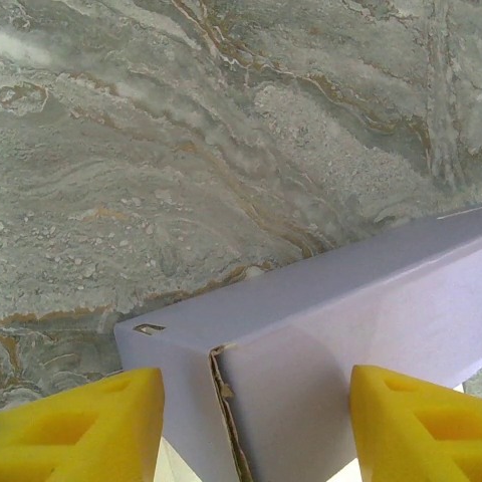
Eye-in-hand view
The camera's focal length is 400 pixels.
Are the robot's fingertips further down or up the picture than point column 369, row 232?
The robot's fingertips are further down in the picture.
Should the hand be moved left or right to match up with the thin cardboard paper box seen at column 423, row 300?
Right, no doubt.
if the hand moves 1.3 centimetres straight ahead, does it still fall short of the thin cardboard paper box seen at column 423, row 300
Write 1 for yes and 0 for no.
1
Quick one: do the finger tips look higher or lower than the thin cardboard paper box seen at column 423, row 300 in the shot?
In the shot, the finger tips appear lower than the thin cardboard paper box seen at column 423, row 300.
